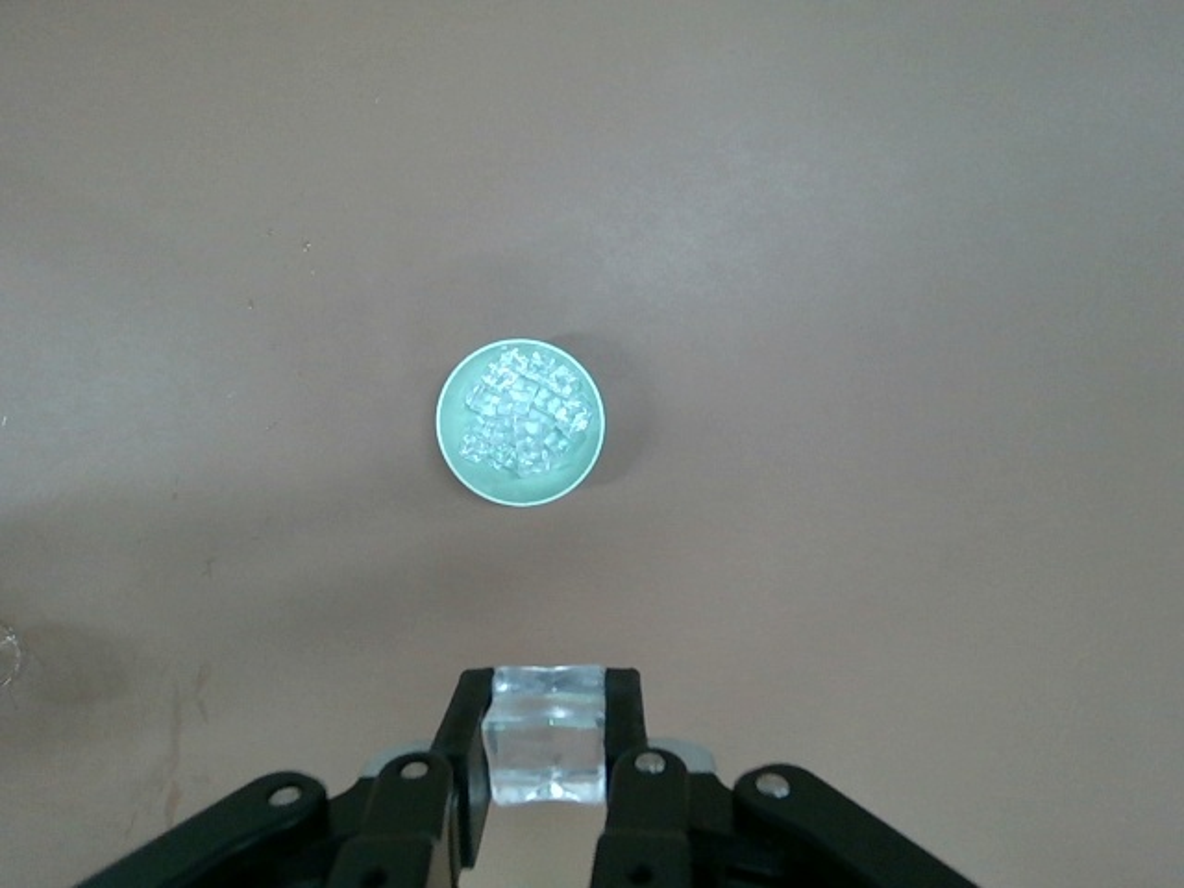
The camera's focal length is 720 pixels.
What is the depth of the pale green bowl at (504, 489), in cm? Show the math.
Physical span ≈ 13.4 cm
Edge pixels: (437, 422), (604, 422)
Apparent span = 604 - 437 = 167 px
Depth = focal length * physical span / apparent span = 720 * 13.4 / 167 = 57.8 cm
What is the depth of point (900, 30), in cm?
57.0
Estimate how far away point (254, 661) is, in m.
0.659
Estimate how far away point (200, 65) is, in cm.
57.5
